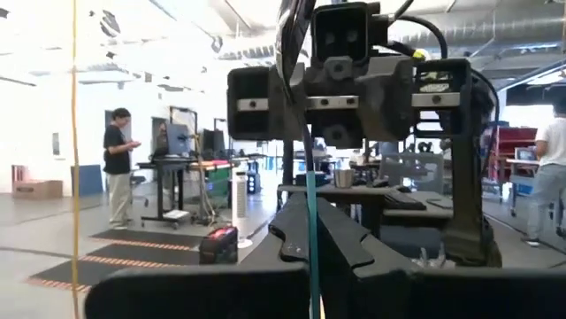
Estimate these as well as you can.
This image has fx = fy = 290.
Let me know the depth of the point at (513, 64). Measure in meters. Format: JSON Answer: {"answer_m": 4.468}
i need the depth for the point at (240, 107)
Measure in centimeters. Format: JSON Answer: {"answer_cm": 24.6}
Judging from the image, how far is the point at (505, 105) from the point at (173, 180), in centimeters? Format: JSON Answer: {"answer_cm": 552.7}
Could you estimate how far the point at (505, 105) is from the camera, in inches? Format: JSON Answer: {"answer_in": 190.5}
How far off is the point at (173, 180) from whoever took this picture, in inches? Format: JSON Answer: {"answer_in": 158.4}
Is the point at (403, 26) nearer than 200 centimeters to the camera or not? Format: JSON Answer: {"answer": false}
